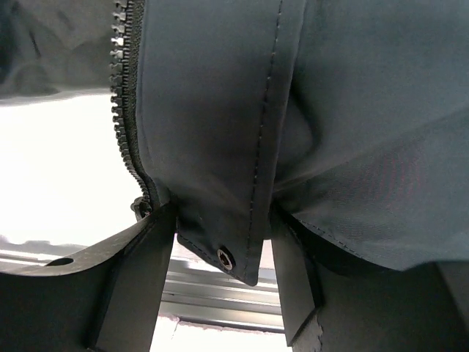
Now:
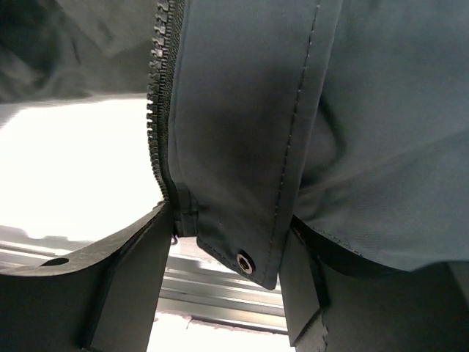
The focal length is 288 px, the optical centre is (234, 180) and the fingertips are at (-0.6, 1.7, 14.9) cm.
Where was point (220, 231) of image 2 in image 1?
[201, 226]
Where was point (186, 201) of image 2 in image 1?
[165, 196]
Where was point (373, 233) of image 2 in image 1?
[356, 223]
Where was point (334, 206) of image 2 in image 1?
[316, 198]
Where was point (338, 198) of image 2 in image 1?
[319, 190]
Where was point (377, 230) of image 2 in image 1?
[361, 221]
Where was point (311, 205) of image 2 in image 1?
[293, 198]
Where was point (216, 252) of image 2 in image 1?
[197, 248]
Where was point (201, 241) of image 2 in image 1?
[182, 237]
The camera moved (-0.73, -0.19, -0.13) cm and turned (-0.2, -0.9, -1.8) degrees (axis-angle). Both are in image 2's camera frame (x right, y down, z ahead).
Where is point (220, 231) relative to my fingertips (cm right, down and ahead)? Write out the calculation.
In image 1: (201, 226)
Lens distortion: small
With the camera's turn undone = (201, 226) rotated by (0.2, 0.9, 1.8) degrees = (204, 224)
Disparity in x = 204 − 220 = -16 px
Pixels from centre = 204 − 234 = -30 px
Depth = (focal length × move right − pixels from centre × move ahead) / disparity = (288 × (-0.73) − (-30) × (-0.13)) / (-16) = (-210.24 − 3.9) / (-16) = -214.14 / (-16) = 13.4 cm
Right of the camera = (x − centre x) × depth / focal length = (220 − 234) × 13.4 / 288 = -0.7 cm
Down from the camera = (y − centre y) × depth / focal length = (231 − 180) × 13.4 / 288 = 2.4 cm
From the fingertips = (right, down, depth) − fingertips = (-0.7, 2.4, 13.4) − (-0.6, 1.7, 14.9) = (-0.1, 0.7, -1.5) cm
Between the fingers? yes
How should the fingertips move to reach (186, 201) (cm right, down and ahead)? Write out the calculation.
In image 1: (165, 196)
Lens distortion: small
With the camera's turn undone = (165, 196) rotated by (0.2, 0.9, 1.8) degrees = (169, 193)
Disparity in x = 169 − 186 = -17 px
Pixels from centre = 169 − 234 = -65 px
Depth = (focal length × move right − pixels from centre × move ahead) / disparity = (288 × (-0.73) − (-65) × (-0.13)) / (-17) = (-210.24 − 8.45) / (-17) = -218.69 / (-17) = 12.9 cm
Right of the camera = (x − centre x) × depth / focal length = (186 − 234) × 12.9 / 288 = -2.2 cm
Down from the camera = (y − centre y) × depth / focal length = (201 − 180) × 12.9 / 288 = 0.9 cm
From the fingertips = (right, down, depth) − fingertips = (-2.2, 0.9, 12.9) − (-0.6, 1.7, 14.9) = (-1.6, -0.8, -2.0) cm
Between the fingers? no
